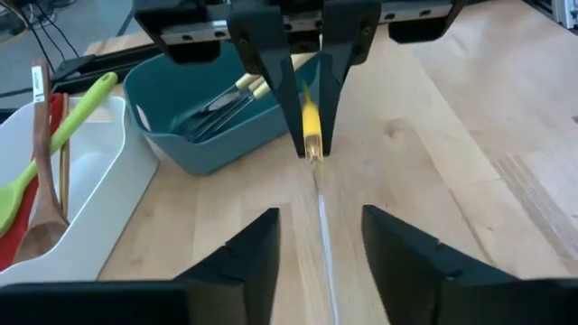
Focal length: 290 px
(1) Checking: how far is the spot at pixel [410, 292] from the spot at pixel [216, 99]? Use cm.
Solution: Roughly 32.3 cm.
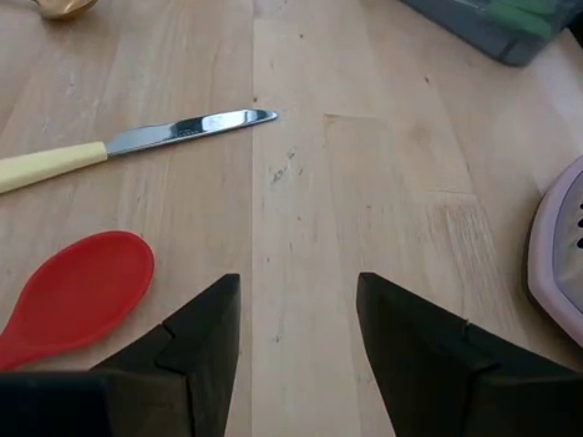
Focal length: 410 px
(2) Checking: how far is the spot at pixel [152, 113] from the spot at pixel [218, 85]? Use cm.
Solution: Roughly 5.0 cm.
